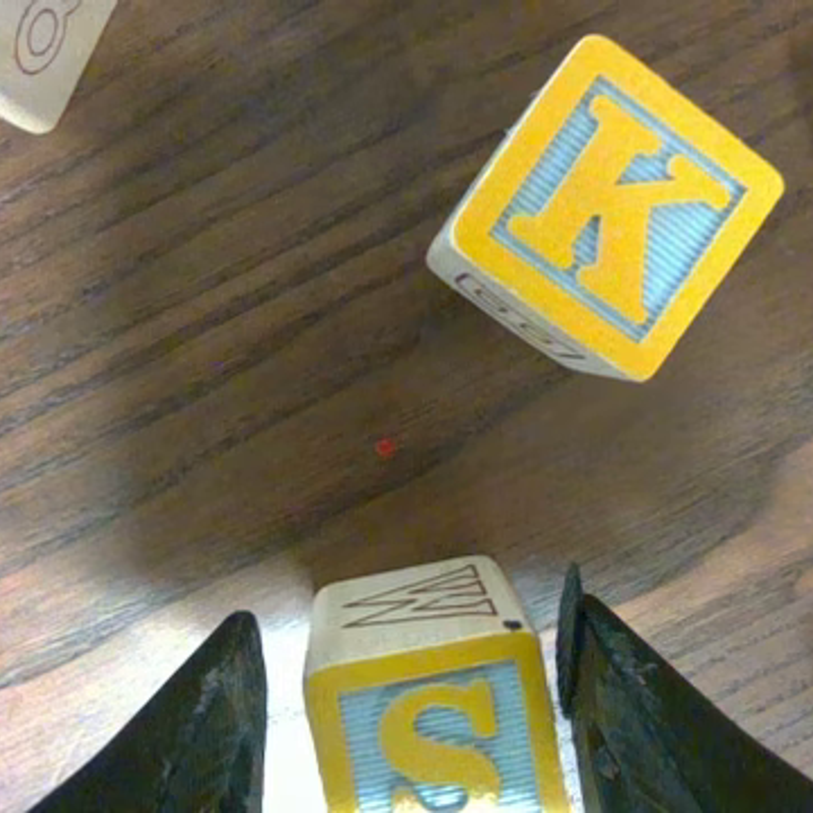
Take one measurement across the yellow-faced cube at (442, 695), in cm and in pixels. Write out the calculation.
Physical size ≈ 2.7 cm
Opposite edges: (310, 717), (542, 679)
Size in the image = √((542 - 310)² + (717 - 679)²) = 235 px
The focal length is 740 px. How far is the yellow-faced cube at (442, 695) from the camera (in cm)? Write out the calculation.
Depth = focal length · physical size / size in the image = 740 · 2.7 / 235 = 8.5 cm
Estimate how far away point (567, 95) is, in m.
0.083
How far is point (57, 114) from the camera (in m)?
0.107
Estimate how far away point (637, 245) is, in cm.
8.5
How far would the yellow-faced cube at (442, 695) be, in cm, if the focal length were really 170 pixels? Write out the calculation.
Depth = focal length · physical size / size in the image = 170 · 2.7 / 235 = 2.0 cm
